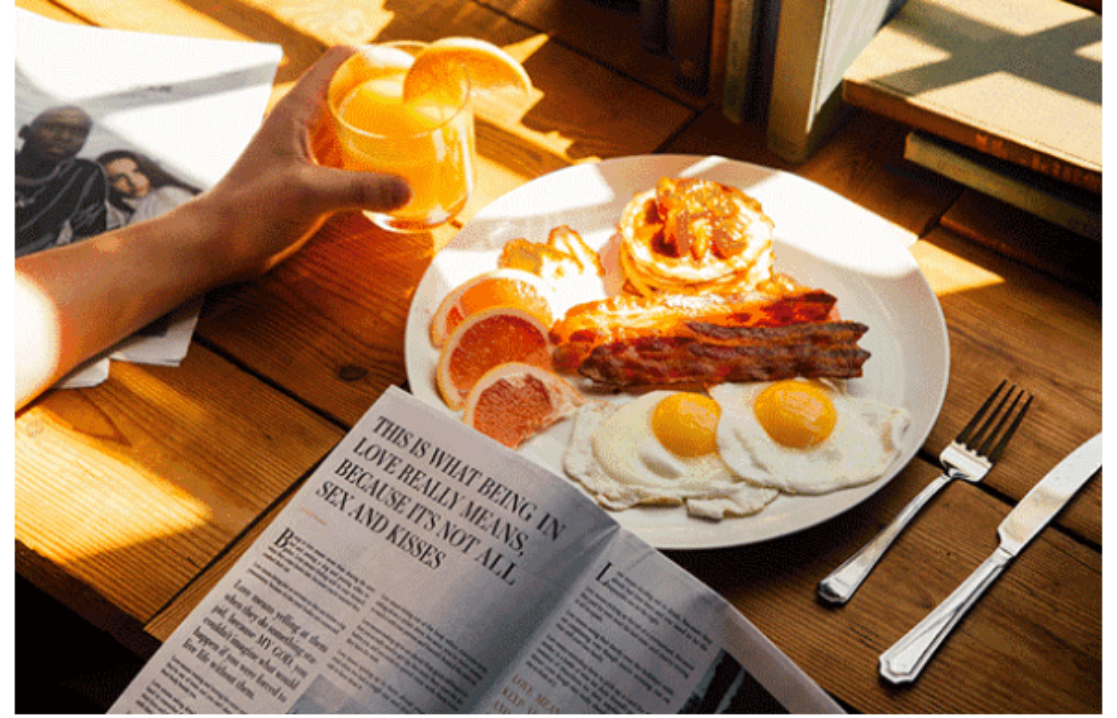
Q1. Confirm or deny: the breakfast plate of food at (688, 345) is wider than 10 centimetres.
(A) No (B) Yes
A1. B

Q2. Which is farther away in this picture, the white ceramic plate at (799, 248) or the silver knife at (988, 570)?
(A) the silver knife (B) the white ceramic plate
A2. B

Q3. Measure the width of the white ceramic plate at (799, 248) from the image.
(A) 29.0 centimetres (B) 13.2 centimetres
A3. A

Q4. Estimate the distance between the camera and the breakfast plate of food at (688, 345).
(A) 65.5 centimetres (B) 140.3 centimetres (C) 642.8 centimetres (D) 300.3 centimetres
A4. A

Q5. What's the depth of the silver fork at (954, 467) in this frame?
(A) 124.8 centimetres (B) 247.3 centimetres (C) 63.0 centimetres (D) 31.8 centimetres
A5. C

